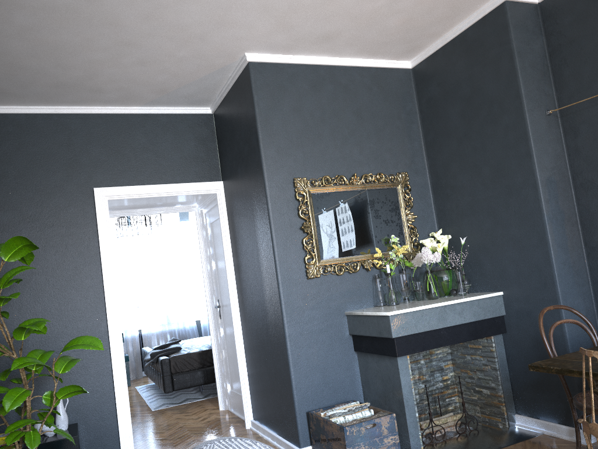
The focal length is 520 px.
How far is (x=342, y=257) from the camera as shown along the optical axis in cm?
399

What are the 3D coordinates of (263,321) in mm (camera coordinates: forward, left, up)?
(4179, 290, -718)

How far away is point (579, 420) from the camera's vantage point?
2.11 meters

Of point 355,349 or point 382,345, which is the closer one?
point 382,345

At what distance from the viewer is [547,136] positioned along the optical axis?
11.5 ft

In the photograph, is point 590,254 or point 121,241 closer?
point 590,254

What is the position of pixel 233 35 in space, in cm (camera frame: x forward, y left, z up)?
(361, 46, 137)

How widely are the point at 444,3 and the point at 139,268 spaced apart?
6862 millimetres

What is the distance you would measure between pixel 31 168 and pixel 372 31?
2958 millimetres

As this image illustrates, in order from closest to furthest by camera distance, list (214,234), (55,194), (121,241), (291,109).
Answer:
1. (291,109)
2. (55,194)
3. (214,234)
4. (121,241)

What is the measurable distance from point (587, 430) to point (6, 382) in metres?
3.95

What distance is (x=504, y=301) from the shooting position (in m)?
3.79

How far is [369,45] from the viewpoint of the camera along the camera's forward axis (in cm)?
407

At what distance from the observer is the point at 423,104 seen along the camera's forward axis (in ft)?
14.5

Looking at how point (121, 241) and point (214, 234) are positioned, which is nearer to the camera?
point (214, 234)

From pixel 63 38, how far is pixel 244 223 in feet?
6.23

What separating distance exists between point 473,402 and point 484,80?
2.44 m

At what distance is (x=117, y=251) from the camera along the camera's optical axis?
8737 millimetres

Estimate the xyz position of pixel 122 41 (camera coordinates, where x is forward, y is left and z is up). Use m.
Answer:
(3.47, 1.18, 1.28)

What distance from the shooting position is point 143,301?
8.84 meters

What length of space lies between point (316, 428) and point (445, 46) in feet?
10.1

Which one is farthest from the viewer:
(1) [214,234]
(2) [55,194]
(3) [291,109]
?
(1) [214,234]

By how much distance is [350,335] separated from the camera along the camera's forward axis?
3.95 metres
